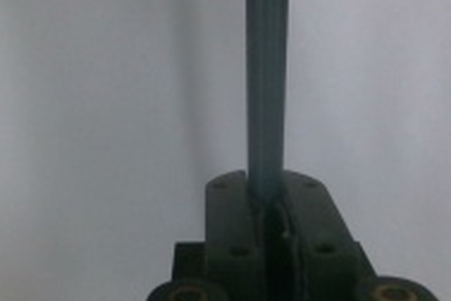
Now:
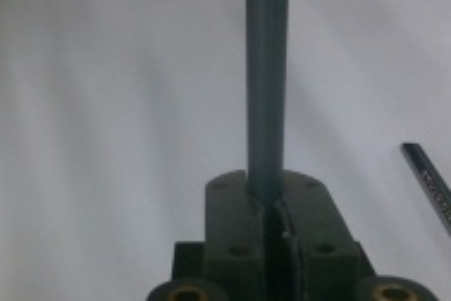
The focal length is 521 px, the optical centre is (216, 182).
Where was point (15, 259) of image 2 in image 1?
[25, 90]
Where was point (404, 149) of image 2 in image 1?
out of view
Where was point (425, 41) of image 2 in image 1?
out of view
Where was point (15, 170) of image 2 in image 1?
out of view
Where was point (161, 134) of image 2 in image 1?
out of view
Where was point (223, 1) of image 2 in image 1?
out of view
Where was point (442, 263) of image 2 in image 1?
out of view
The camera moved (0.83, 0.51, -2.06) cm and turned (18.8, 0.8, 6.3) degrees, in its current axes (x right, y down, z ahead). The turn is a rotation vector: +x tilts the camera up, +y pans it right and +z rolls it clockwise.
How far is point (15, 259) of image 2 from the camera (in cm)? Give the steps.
Match in image 1: (25, 90)
Lens distortion: small
With the camera's turn undone = (25, 90) rotated by (-18.8, -0.8, -6.3) degrees = (17, 284)
Disparity in y = 284 − 259 = 25 px
Pixels from centre = 284 − 182 = 102 px
Depth = (focal length × move down − pixels from centre × move ahead) / disparity = (521 × 0.51 − 102 × (-2.06)) / 25 = (265.71 − (-210.12)) / 25 = 475.83 / 25 = 19.0 cm
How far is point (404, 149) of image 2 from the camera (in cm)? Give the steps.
Match in image 1: out of view, so can't triangulate
Depth ≈ 19.2 cm
